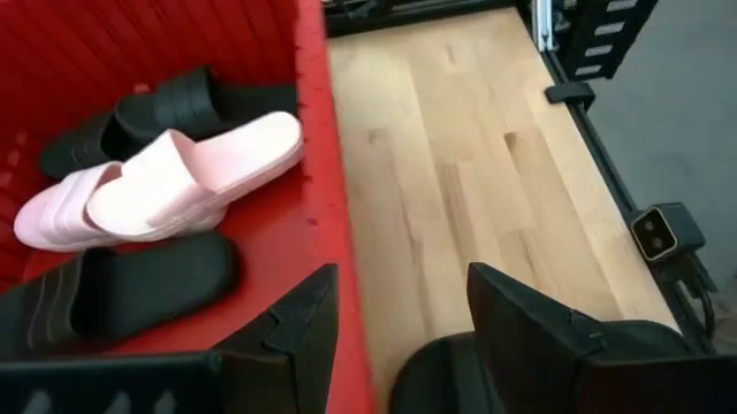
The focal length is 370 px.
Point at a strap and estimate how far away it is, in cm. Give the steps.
Location: (185, 110)
Edge pixels: (157, 118), (211, 97)
Size in pixels = √((211 - 157)² + (118 - 97)²) = 58 px
Real size ≈ 6.8 cm
Distance = focal length × real size / size in pixels = 370 × 6.8 / 58 = 43.4 cm
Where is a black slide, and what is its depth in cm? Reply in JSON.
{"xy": [111, 293], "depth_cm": 38.9}
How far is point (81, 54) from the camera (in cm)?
43.1
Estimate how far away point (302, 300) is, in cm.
7.9
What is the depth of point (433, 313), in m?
0.393
